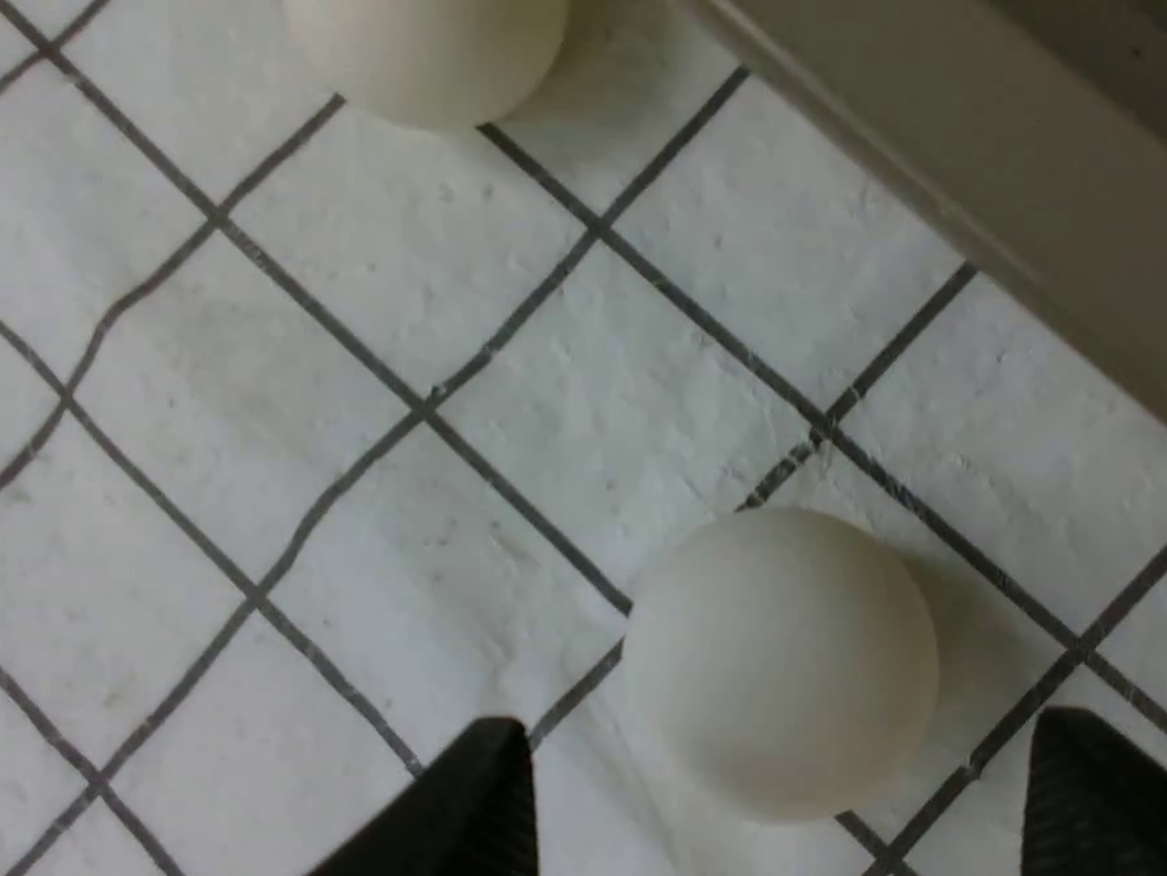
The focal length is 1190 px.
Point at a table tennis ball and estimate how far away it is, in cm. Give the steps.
Location: (783, 647)
Opposite edges: (780, 510), (780, 818)
Apparent size = 818 - 510 = 308 px
Actual size ≈ 4.0 cm
Distance = focal length * actual size / apparent size = 1190 * 4.0 / 308 = 15.5 cm
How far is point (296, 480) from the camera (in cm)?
19.4
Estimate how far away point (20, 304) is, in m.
0.20
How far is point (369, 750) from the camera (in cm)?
18.5
